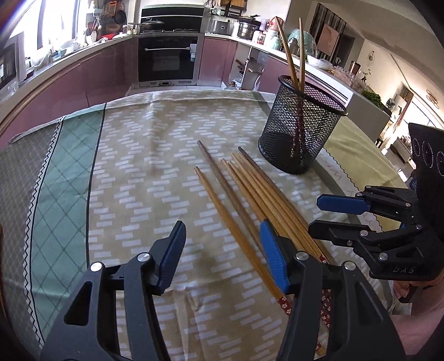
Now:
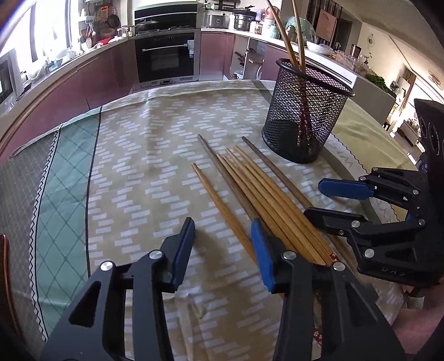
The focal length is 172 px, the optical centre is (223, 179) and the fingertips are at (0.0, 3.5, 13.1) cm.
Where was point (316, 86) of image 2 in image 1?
[312, 105]
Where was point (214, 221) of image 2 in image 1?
[212, 221]
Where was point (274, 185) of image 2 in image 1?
[272, 192]
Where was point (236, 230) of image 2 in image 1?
[233, 230]
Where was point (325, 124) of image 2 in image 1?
[318, 139]
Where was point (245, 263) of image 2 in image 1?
[238, 261]
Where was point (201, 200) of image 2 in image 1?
[200, 201]
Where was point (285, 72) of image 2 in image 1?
[285, 88]
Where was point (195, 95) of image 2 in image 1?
[196, 102]
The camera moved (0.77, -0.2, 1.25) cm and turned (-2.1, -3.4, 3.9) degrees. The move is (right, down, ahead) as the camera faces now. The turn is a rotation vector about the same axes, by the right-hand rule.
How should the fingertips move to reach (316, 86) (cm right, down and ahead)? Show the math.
Same point in image 1: (312, 105)
Lens distortion: too large to triangulate
Estimated depth ≈ 11.3 cm
Right of the camera ≈ 7.9 cm
Down from the camera ≈ -7.9 cm
Offset = (right, down, depth) − fingertips = (7.9, -7.9, 11.3) − (0.0, 3.5, 13.1) = (7.9, -11.4, -1.8) cm
Would closing now pinch that exact spot? no
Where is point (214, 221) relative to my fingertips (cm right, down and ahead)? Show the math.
Same point in image 1: (212, 221)
Lens distortion: too large to triangulate
Estimated depth ≈ 13.1 cm
Right of the camera = (x − centre x) × depth ÷ focal length = (214 − 223) × 13.1 ÷ 172 = -0.7 cm
Down from the camera = (y − centre y) × depth ÷ focal length = (221 − 179) × 13.1 ÷ 172 = 3.2 cm
Offset = (right, down, depth) − fingertips = (-0.7, 3.2, 13.1) − (0.0, 3.5, 13.1) = (-0.7, -0.3, 0.0) cm
Would closing now pinch that exact spot? yes
